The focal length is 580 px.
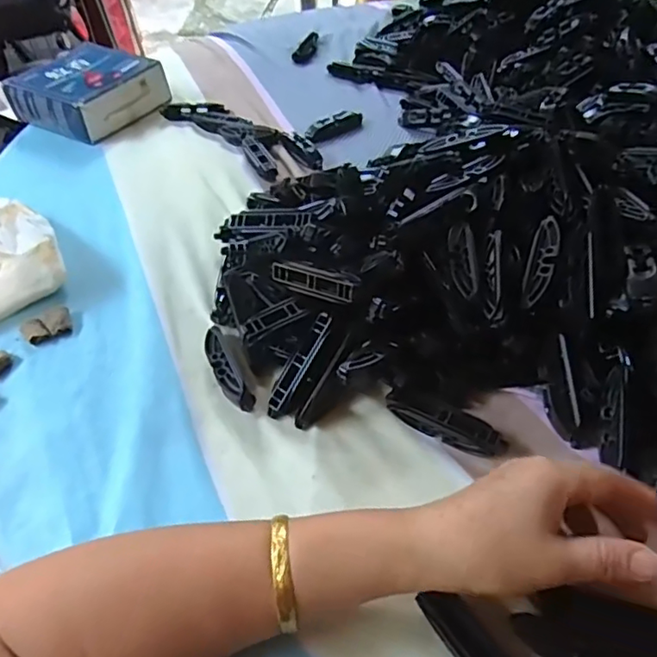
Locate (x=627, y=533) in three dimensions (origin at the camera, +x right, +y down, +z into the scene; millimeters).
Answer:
(159, 109, 310)

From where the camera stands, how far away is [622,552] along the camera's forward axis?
0.269 meters

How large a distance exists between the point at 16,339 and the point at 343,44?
0.683 meters

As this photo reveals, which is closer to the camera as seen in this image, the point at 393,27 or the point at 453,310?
the point at 453,310

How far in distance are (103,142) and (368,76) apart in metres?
0.363

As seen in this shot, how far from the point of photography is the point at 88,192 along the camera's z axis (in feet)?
2.061

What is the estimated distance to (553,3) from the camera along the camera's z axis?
2.454 ft

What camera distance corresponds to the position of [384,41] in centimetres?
87.8

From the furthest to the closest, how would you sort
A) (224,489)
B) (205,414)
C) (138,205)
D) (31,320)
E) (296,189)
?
(138,205)
(296,189)
(31,320)
(205,414)
(224,489)

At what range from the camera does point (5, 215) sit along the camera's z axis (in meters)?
0.557

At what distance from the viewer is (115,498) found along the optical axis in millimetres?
364

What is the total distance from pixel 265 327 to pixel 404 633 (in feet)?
0.665

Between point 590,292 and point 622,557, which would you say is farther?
point 590,292

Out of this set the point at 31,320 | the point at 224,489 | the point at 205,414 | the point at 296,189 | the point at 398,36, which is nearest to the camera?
the point at 224,489

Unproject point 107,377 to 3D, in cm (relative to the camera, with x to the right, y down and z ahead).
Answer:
(-16.6, 3.7, 43.6)

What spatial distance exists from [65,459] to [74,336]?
119 millimetres

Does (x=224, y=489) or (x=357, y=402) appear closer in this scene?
(x=224, y=489)

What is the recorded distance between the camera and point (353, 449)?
0.380 m

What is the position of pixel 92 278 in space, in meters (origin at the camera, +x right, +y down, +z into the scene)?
(-0.209, -0.044, 0.516)

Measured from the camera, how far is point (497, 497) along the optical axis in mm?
275

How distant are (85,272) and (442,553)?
1.326ft

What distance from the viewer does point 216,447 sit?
1.272 ft

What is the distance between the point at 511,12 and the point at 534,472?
27.72 inches
